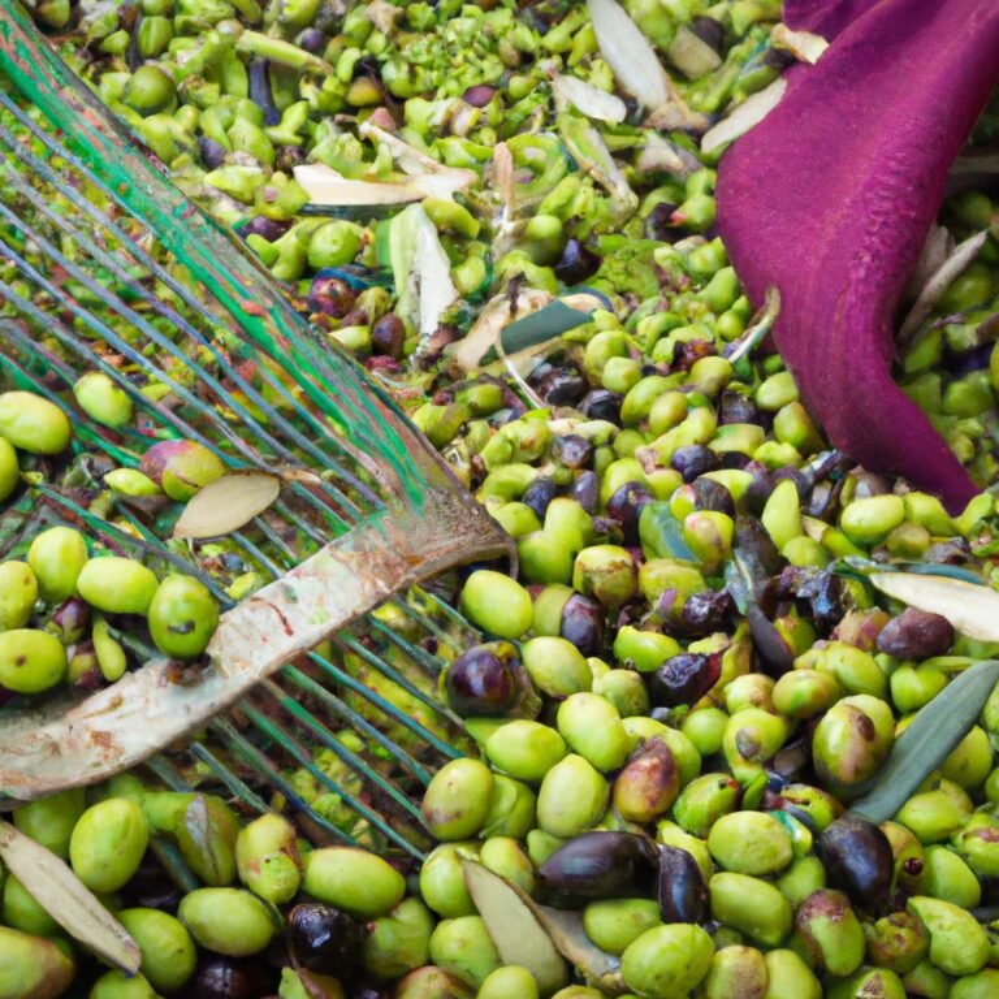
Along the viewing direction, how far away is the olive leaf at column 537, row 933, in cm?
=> The camera is separated from the olive leaf at column 537, row 933 by 39.4 centimetres.
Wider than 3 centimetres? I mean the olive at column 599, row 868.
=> No.
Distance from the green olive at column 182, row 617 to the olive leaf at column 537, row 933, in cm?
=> Going straight from the olive leaf at column 537, row 933 to the green olive at column 182, row 617 covers 10.9 centimetres.
